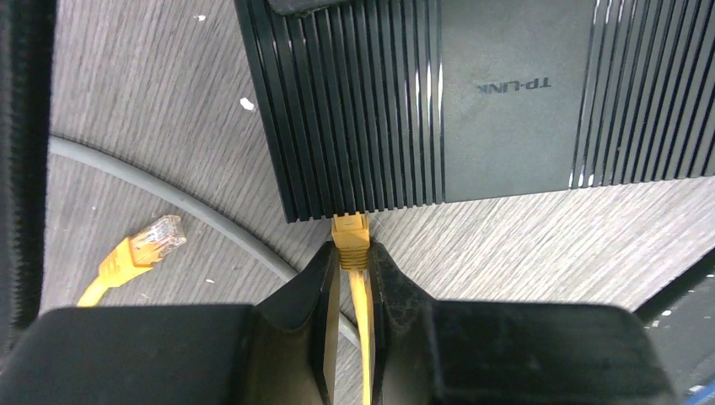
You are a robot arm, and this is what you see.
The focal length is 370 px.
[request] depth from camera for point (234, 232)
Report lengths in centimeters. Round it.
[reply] 15 centimeters
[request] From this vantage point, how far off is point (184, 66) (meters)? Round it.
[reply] 0.12 meters
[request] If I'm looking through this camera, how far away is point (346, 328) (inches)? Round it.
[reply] 7 inches
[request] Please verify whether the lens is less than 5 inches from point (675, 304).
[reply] No
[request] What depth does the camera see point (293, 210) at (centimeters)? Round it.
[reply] 12 centimeters
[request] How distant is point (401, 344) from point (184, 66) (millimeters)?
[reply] 117 millimeters
